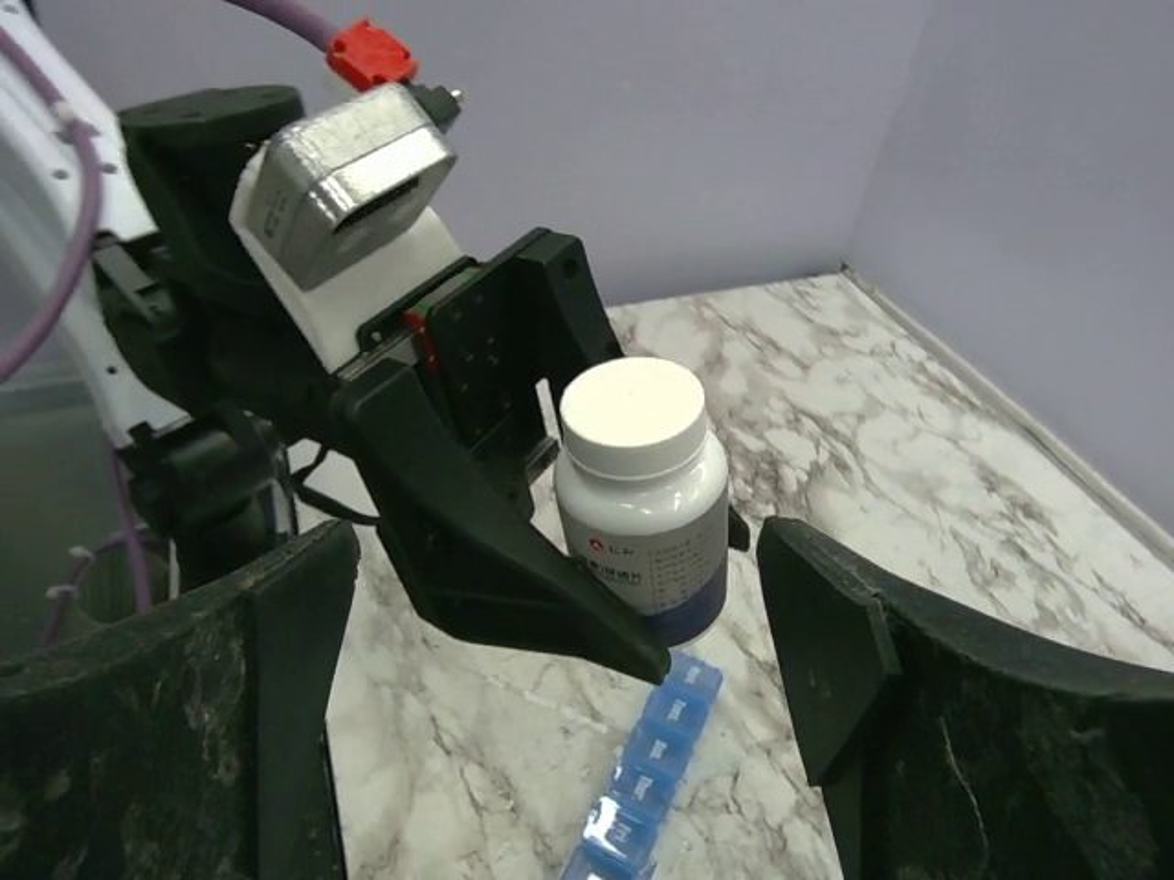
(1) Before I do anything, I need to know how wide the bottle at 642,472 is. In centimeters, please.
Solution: It measures about 4.7 centimeters.
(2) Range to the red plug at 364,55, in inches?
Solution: Its depth is about 7.3 inches.
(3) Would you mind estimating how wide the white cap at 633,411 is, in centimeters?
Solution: Probably around 3.7 centimeters.
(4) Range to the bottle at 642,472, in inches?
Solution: I'd say 7.2 inches.
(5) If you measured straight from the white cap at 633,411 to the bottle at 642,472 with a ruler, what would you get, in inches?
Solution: Around 0.6 inches, point to point.
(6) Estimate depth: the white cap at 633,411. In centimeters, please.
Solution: Depth: 18.7 centimeters.
